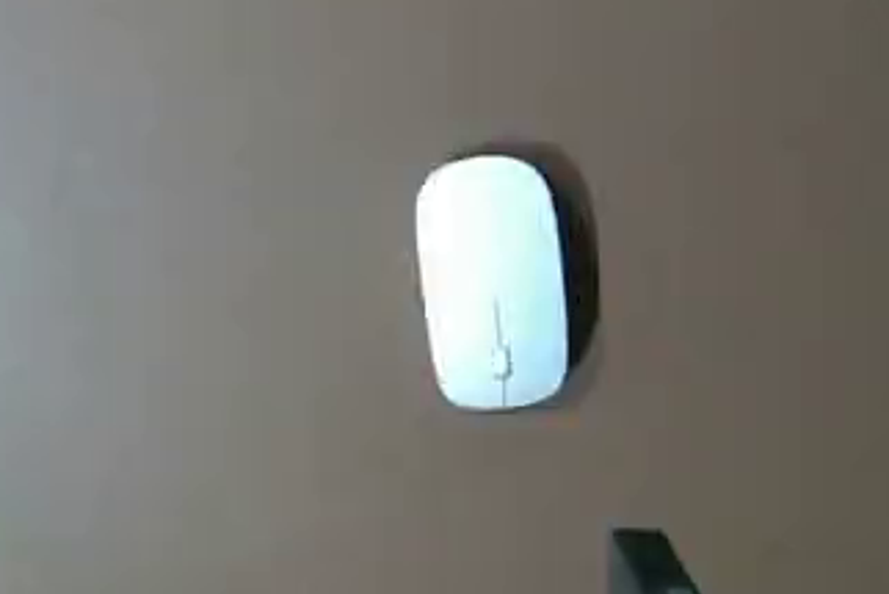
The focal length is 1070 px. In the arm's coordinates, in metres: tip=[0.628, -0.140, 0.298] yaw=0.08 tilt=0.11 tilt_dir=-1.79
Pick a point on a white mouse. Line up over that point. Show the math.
White mouse: at (484, 211)
Spot straight below the gripper: (368, 140)
Offset right in the picture ≈ 0.049 m
Offset up in the picture ≈ -0.028 m
Picture right, in the arm's axes = (cos(yaw), sin(yaw)) = (cos(0.08), sin(0.08)) = (0.997, 0.080)
Picture up, in the arm's axes = (-sin(yaw), cos(yaw)) = (-0.080, 0.997)
Move = offset right × picture right + offset up × picture up = 0.049 × (0.997, 0.080) + (-0.028) × (-0.080, 0.997) = (0.051, -0.024) m
Goal = tip + move = (0.628, -0.140) + (0.051, -0.024) = (0.679, -0.164) m
Distance to move = √(0.051² + (-0.024)²) = 0.056 m
Lined up before the move (within 0.02 m)? 0.056 ≥ 0.02, so no
